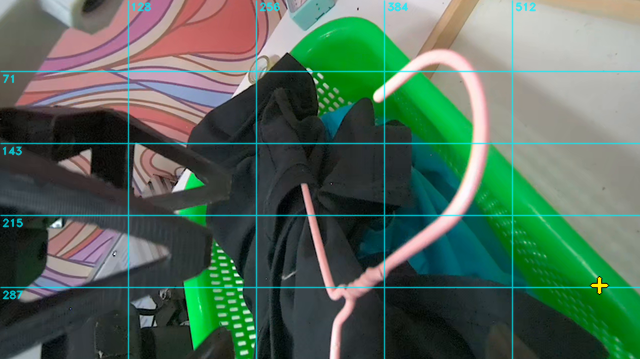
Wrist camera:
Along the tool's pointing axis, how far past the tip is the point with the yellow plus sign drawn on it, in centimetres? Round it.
5 cm
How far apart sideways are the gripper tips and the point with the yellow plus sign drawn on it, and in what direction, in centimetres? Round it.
right 10 cm
